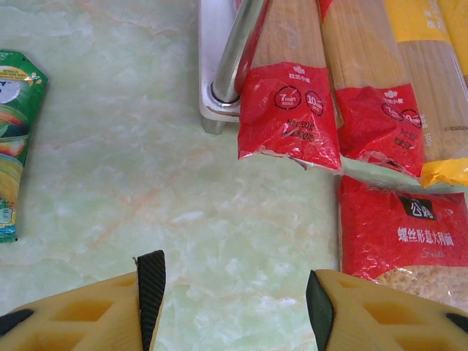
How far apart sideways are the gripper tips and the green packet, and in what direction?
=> 0.193m left
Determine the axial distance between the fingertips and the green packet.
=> 0.190m
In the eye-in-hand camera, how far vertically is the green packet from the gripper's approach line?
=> 0.020m up
